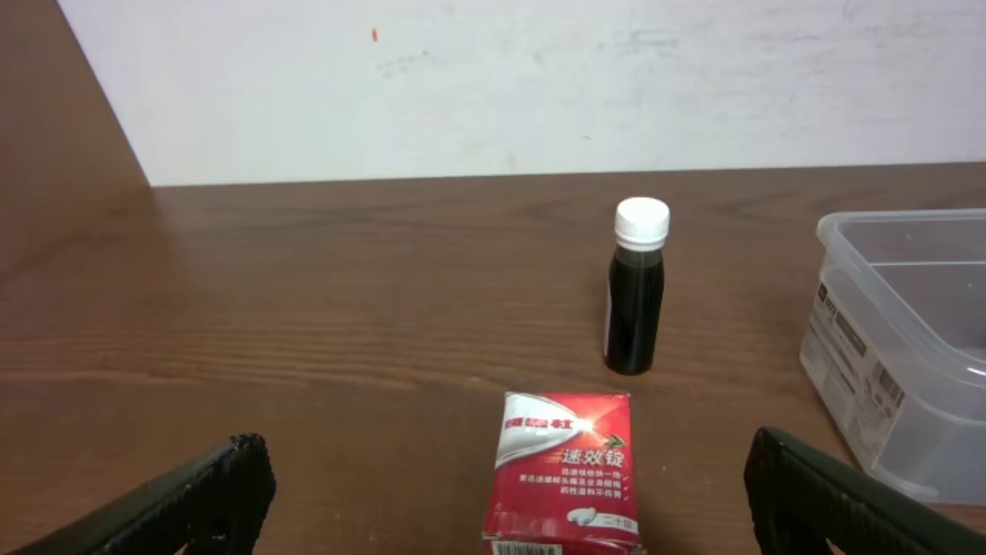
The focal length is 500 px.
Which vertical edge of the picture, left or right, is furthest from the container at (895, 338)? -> left
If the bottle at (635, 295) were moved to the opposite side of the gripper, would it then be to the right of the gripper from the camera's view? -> no
